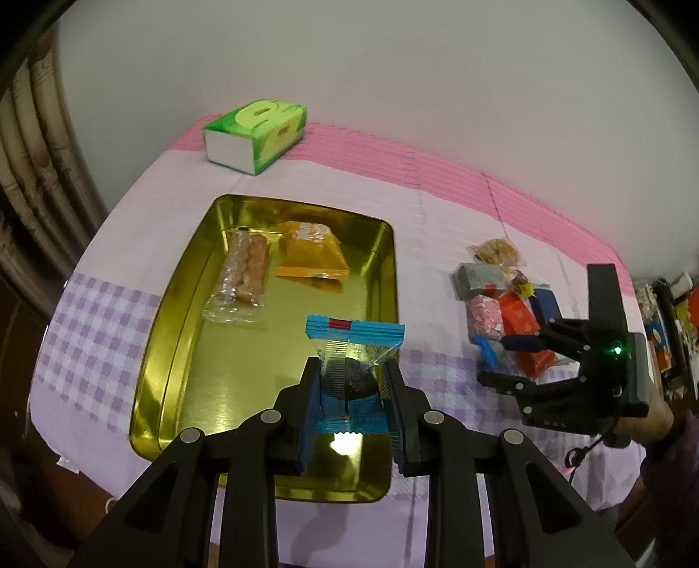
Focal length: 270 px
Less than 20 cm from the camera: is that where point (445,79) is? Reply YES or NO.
NO
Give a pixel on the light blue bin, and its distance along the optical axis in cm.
This photo doesn't show any light blue bin.
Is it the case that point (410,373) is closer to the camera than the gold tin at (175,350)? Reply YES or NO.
NO
